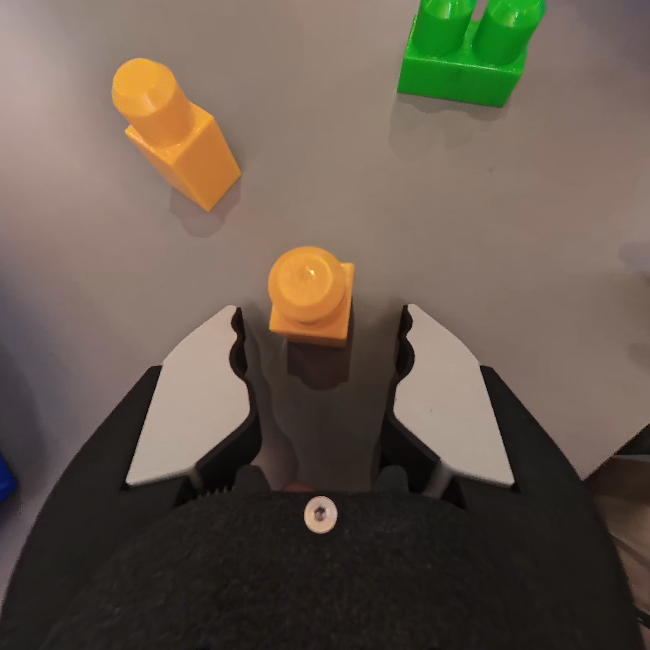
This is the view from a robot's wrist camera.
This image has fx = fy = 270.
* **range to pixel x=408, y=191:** 6.2in
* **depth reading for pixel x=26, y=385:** 5.9in
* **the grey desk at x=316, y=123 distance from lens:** 6.6in
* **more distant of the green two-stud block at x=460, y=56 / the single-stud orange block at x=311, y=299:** the green two-stud block
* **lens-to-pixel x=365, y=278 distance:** 5.9in
